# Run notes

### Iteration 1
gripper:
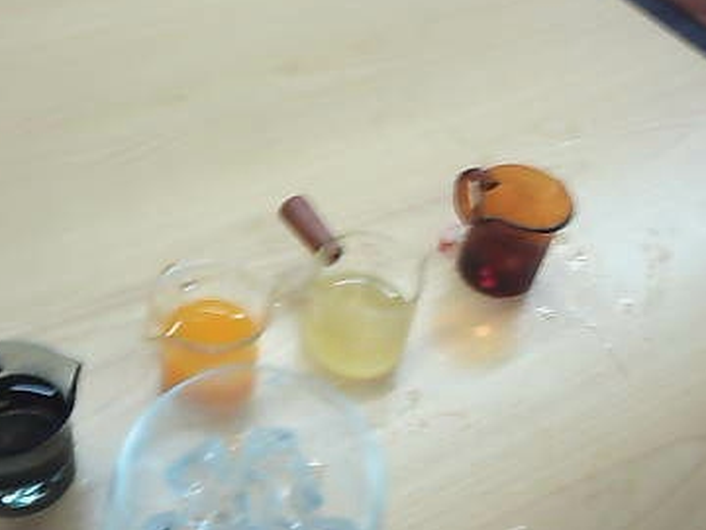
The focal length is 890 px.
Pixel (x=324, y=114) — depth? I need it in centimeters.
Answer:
64.8 cm

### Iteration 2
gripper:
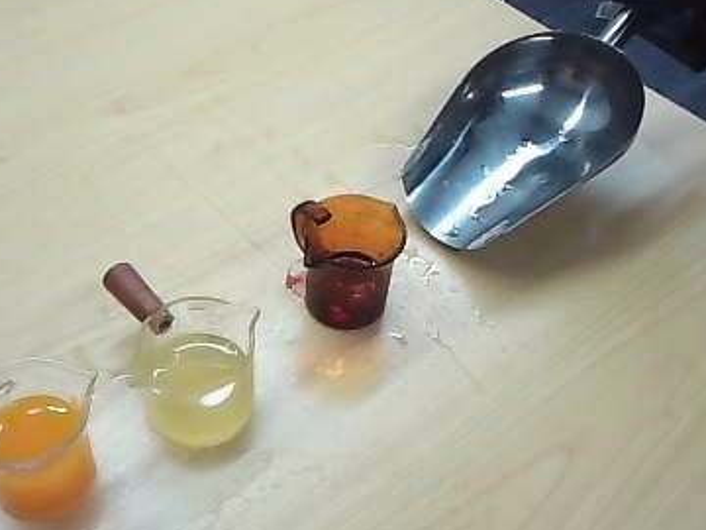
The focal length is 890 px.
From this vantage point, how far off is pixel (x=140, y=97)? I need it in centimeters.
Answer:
65.7 cm
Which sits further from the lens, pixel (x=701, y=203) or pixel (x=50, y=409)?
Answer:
Pixel (x=701, y=203)
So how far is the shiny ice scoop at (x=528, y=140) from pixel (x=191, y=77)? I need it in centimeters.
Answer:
26.5 cm
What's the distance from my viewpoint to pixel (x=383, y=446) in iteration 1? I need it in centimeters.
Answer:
46.3 cm
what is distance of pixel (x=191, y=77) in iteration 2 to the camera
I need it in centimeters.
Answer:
67.8 cm
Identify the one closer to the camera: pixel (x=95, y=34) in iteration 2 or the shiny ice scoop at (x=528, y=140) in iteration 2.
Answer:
The shiny ice scoop at (x=528, y=140) in iteration 2
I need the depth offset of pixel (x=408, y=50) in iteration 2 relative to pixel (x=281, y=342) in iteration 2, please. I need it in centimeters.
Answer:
20.6 cm
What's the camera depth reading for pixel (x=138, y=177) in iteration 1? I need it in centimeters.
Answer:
57.3 cm
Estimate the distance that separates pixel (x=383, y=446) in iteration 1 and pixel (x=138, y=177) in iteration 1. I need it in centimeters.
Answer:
24.2 cm
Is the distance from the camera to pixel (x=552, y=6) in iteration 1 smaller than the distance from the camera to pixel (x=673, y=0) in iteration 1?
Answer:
Yes
